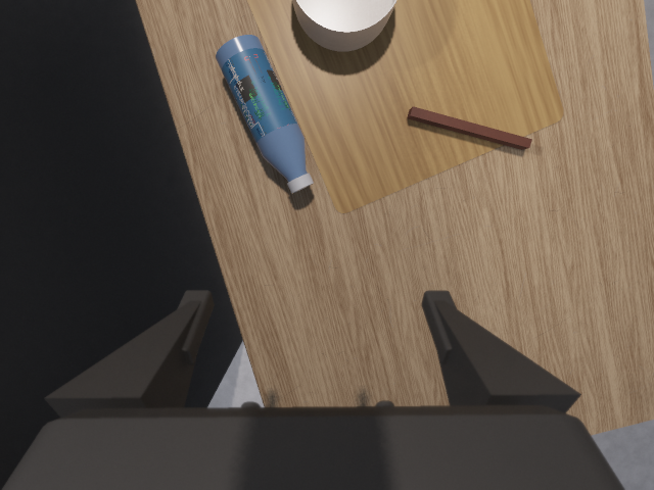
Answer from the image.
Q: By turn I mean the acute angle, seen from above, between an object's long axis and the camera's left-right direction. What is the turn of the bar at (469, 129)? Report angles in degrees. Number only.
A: 14
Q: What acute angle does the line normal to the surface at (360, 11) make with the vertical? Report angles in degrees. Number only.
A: 0
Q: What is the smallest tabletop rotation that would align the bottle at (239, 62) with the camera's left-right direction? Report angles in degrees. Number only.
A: 65
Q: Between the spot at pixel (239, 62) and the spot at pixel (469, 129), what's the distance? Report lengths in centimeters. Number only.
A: 27.9
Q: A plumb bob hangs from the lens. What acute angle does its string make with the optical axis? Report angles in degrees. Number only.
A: 8
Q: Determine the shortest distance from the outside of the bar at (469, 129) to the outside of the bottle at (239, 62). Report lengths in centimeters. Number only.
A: 13.2
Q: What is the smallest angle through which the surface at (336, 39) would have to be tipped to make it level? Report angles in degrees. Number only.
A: 89
